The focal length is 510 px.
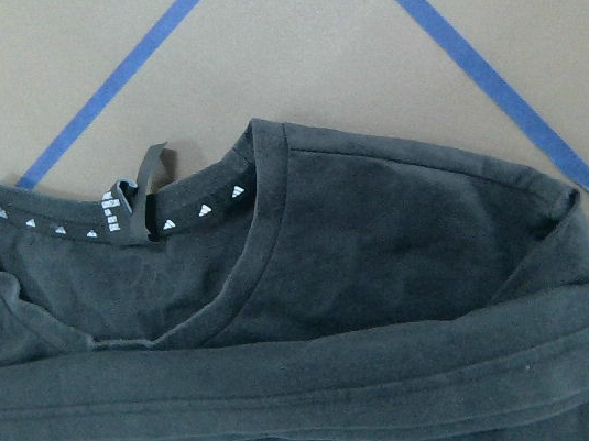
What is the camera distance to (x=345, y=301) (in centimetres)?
25.4

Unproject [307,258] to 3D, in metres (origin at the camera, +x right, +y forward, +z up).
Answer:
(0.007, 0.255, -0.019)

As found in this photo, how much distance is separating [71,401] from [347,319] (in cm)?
15.3

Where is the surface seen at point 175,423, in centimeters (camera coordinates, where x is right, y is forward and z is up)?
(-5.9, 25.4, -10.1)

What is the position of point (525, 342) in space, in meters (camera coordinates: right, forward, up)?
(0.093, 0.205, -0.049)

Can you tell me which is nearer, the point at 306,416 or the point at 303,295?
the point at 306,416

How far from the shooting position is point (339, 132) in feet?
0.81

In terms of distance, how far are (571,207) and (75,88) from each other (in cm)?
26.2

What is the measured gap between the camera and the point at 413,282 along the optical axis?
0.24 metres

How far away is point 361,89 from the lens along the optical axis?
0.25m

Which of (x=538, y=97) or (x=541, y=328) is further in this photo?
(x=538, y=97)

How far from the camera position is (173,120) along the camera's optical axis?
275mm

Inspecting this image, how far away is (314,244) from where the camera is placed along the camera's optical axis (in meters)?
0.25

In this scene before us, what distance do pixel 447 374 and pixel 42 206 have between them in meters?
0.23

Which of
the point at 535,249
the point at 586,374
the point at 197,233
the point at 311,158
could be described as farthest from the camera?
the point at 197,233

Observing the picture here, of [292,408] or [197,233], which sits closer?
[292,408]

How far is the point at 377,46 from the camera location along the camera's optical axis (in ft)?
0.81

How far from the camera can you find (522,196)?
22.7 cm

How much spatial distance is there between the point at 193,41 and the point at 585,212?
0.21 metres

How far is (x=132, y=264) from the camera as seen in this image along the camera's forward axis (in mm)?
278

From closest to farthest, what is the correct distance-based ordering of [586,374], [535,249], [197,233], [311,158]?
[586,374] < [535,249] < [311,158] < [197,233]

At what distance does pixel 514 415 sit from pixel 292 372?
0.314ft

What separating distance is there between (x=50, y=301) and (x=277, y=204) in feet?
0.49
